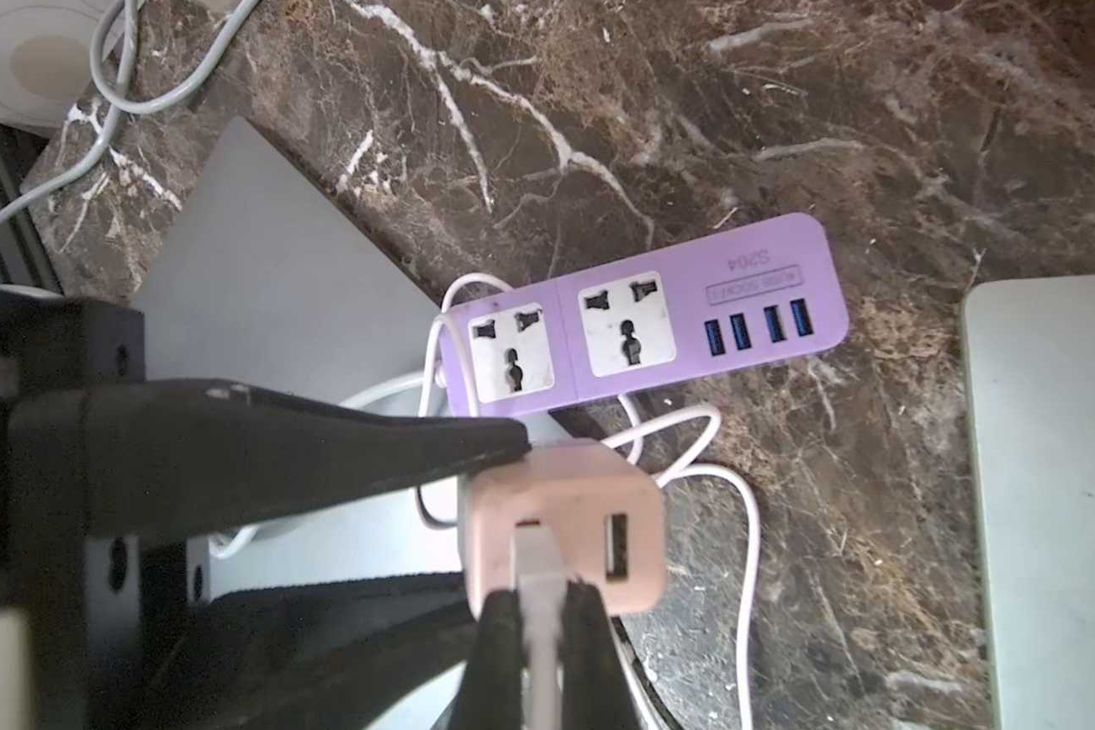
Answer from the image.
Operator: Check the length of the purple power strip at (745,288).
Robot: My estimate is 14.3 centimetres.
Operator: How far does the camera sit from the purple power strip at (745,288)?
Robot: Approximately 21.2 centimetres.
